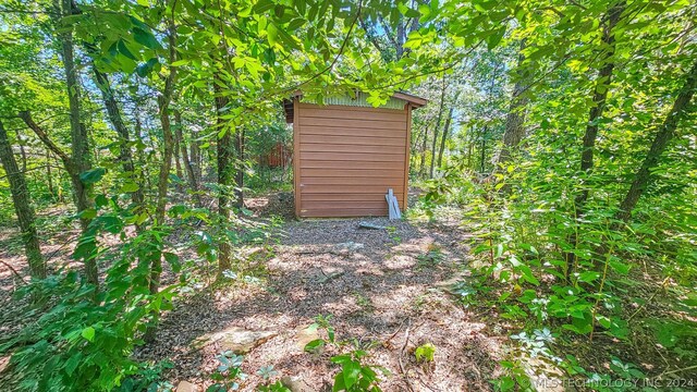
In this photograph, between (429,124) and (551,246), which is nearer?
(551,246)

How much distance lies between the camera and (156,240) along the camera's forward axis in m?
1.24

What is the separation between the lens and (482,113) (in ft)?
26.7

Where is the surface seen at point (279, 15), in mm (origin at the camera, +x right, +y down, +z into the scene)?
(-210, -546, 791)

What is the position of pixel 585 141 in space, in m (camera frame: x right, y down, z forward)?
(1.91, -0.44, 2.11)

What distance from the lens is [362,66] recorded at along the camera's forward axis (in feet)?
4.54

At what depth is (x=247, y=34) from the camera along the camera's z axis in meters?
1.21

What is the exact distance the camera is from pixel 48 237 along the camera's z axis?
2443 mm

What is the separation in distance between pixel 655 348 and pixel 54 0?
4.95 m

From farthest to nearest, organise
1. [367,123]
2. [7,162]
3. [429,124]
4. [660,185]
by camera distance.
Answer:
[429,124] > [367,123] > [7,162] > [660,185]

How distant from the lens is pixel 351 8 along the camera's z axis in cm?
84

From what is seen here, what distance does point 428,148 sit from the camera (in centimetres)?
1866

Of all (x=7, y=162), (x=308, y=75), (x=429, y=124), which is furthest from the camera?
(x=429, y=124)

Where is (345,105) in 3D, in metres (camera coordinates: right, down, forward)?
(-0.06, -2.07, 5.96)

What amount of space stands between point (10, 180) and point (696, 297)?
5144 mm

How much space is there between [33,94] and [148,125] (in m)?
0.90

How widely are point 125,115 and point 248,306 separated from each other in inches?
108

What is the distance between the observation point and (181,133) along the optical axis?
17.2ft

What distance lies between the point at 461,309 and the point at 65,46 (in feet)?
12.6

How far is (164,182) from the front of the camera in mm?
1577

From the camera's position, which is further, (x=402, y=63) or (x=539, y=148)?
(x=539, y=148)

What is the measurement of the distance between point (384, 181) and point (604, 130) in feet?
14.7

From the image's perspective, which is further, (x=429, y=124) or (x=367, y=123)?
(x=429, y=124)
